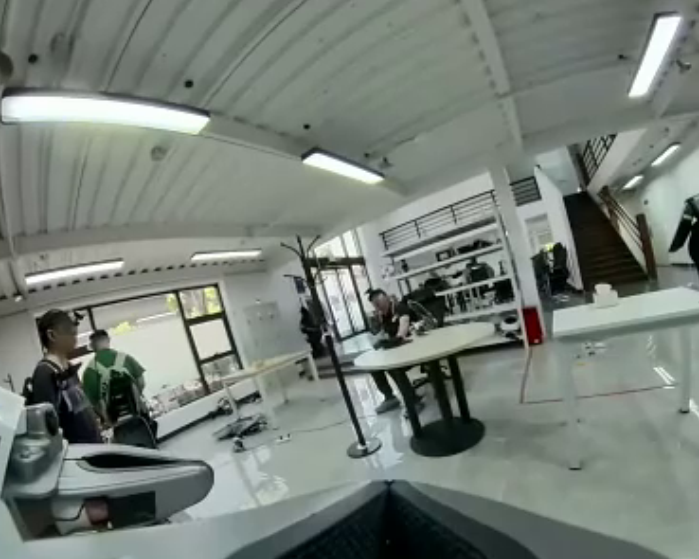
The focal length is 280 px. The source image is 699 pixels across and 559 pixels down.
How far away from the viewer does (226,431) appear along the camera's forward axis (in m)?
3.34

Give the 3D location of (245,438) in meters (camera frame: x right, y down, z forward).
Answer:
(-1.307, 1.817, 3.020)

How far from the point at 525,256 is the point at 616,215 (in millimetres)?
3042

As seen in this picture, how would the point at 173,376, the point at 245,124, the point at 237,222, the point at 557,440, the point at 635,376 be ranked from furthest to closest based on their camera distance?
1. the point at 173,376
2. the point at 237,222
3. the point at 245,124
4. the point at 635,376
5. the point at 557,440

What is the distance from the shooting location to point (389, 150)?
3092 millimetres

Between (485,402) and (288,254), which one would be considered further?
(288,254)

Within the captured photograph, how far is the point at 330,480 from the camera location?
5.322 feet

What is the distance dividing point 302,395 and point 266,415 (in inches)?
37.72

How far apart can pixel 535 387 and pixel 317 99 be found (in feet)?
9.83

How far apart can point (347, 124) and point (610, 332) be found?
8.961 ft

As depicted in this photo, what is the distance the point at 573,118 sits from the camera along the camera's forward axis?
2905 millimetres

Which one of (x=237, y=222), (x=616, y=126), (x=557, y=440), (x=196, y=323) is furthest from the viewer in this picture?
(x=196, y=323)

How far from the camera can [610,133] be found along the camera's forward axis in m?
2.73

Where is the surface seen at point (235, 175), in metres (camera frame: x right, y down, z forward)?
(-1.211, -1.137, 3.091)

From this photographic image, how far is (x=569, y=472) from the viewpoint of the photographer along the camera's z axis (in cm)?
90.2

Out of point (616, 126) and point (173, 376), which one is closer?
point (616, 126)

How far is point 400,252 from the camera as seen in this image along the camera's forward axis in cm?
443.8

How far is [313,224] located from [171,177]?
113.77 inches

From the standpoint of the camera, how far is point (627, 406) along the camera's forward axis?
3.822 feet

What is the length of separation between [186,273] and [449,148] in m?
5.06

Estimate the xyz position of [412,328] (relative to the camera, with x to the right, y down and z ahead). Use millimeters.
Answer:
(472, 365, 2122)

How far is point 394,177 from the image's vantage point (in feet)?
13.74

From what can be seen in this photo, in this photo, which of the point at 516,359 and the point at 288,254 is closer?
the point at 516,359
